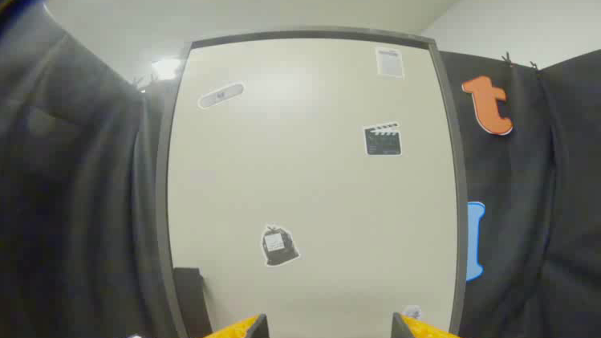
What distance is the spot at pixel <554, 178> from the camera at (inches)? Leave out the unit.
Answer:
22.1
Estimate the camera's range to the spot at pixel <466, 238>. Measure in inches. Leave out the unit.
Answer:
9.7
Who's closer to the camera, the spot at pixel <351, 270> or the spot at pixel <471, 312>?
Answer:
spot at pixel <351, 270>
